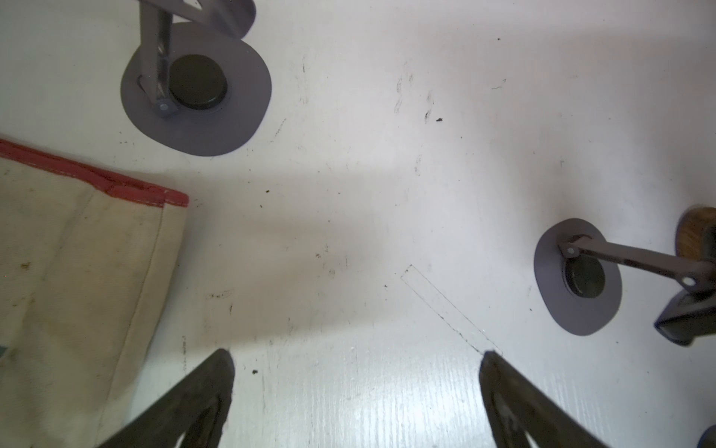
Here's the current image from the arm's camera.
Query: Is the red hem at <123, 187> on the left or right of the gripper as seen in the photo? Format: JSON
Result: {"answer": "left"}
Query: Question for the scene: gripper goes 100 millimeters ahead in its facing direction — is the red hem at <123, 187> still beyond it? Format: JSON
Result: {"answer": false}
